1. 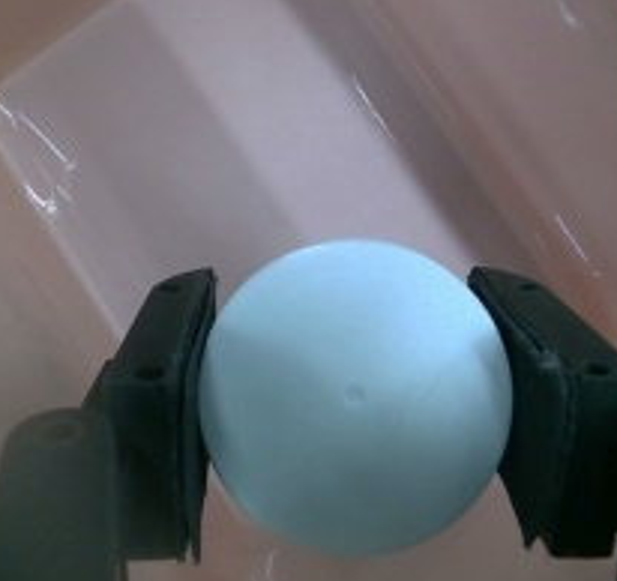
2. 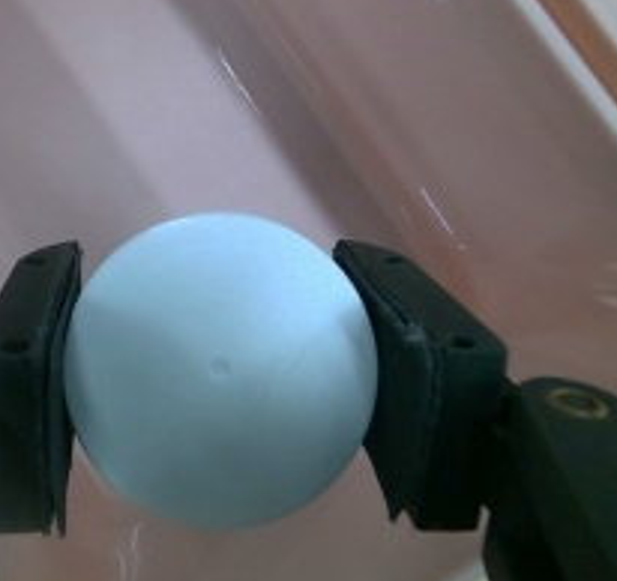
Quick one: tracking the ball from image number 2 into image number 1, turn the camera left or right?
Right.

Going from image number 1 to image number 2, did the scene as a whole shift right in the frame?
No.

